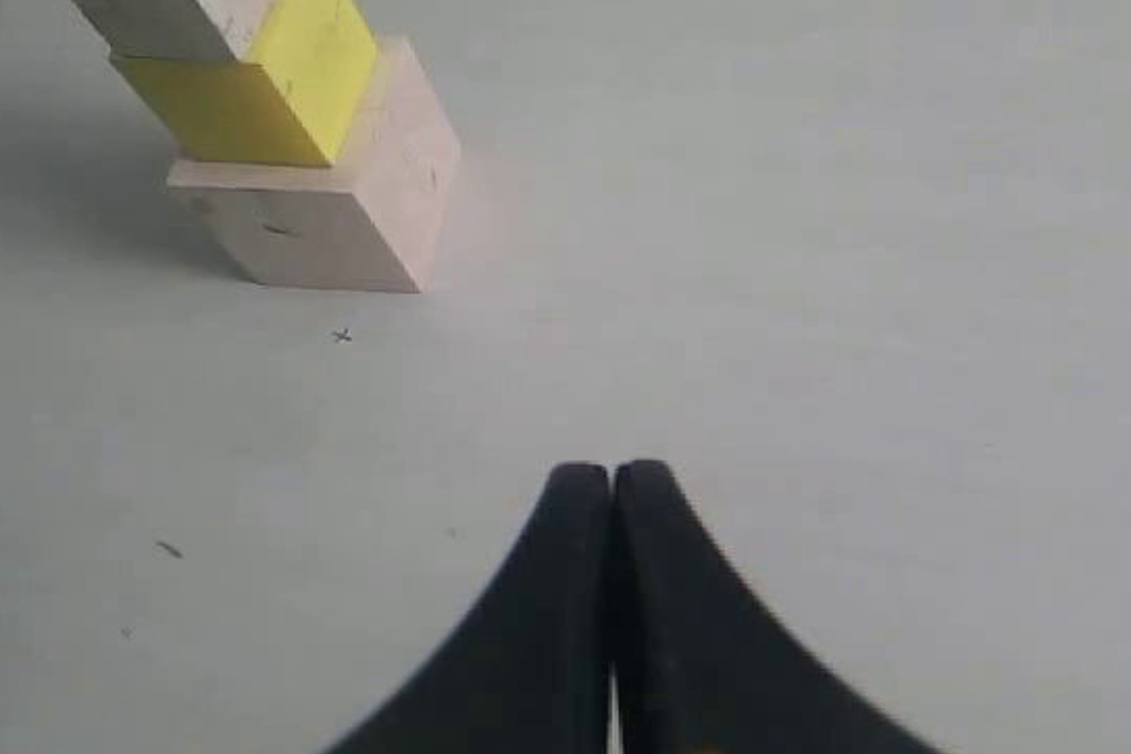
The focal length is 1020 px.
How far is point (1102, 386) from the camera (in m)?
0.368
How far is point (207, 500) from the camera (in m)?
0.420
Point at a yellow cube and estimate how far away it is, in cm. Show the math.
Pixel: (275, 107)
Endpoints: (179, 138), (360, 15)
Size in the image = √((360 − 179)² + (138 − 15)²) = 219 px
Real size ≈ 8.2 cm
Depth = focal length × real size ÷ size in the image = 1020 × 8.2 ÷ 219 = 38.2 cm
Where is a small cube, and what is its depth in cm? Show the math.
Pixel: (348, 225)
Endpoints: (239, 259), (453, 135)
Size in the image = √((453 − 239)² + (259 − 135)²) = 247 px
Real size ≈ 10.7 cm
Depth = focal length × real size ÷ size in the image = 1020 × 10.7 ÷ 247 = 44.2 cm
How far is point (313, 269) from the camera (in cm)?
44.4
